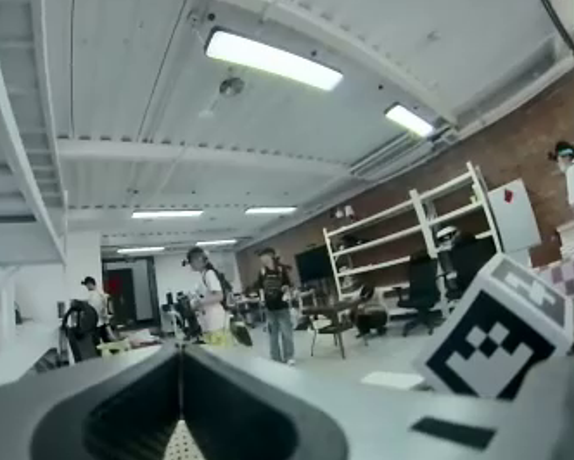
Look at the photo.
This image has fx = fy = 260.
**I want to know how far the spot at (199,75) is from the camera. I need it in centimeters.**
Around 195 cm.

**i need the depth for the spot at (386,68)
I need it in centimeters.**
That's 236 cm.

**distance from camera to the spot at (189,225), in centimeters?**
496 cm, roughly.

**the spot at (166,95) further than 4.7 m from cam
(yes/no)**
no

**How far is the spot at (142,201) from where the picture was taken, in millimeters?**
I'd estimate 3926 mm.

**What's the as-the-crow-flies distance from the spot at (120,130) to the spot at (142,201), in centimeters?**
I'd say 199 cm.

